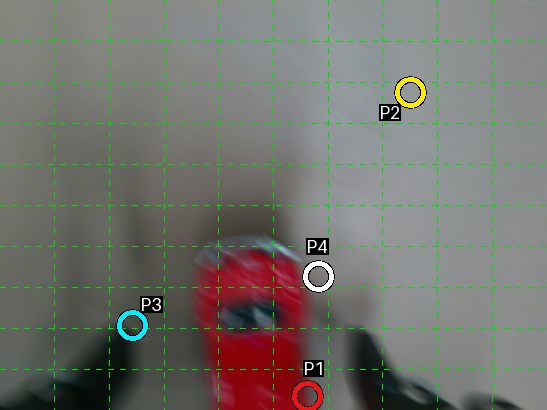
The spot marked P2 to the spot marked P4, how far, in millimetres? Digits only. 92
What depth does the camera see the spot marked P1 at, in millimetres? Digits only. 150
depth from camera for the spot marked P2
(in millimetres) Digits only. 164
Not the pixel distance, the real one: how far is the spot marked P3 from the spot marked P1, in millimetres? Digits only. 84
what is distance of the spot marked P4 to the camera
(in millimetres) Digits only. 173
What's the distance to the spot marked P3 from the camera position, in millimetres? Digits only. 171
